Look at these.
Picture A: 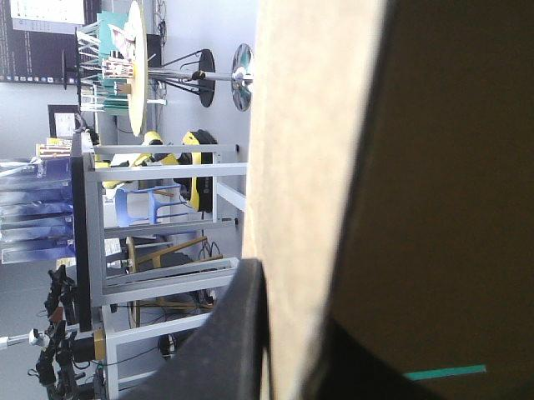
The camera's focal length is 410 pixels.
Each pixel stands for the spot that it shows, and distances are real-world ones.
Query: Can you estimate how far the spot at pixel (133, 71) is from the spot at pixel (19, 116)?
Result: Roughly 9.0 ft
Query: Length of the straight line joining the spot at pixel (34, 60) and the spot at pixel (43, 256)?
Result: Roughly 11.3 ft
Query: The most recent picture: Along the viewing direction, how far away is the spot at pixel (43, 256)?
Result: Roughly 8.1 ft
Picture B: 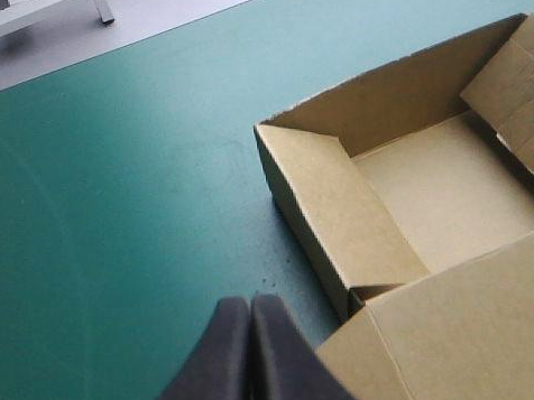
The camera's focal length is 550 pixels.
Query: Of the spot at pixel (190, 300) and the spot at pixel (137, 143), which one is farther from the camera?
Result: The spot at pixel (137, 143)
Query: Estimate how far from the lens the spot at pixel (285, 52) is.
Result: Roughly 2.3 ft
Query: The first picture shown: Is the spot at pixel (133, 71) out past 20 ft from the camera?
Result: No
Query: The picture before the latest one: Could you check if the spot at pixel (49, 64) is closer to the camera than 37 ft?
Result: Yes
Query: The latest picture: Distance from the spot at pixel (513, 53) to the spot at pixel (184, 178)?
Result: Roughly 1.1 ft
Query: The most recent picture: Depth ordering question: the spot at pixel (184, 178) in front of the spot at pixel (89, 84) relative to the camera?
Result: Yes
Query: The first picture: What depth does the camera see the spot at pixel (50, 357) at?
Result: Roughly 6.0 ft
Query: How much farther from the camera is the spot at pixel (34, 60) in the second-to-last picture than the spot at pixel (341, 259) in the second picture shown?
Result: 15.1 ft
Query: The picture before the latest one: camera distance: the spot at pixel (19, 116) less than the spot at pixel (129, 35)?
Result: No
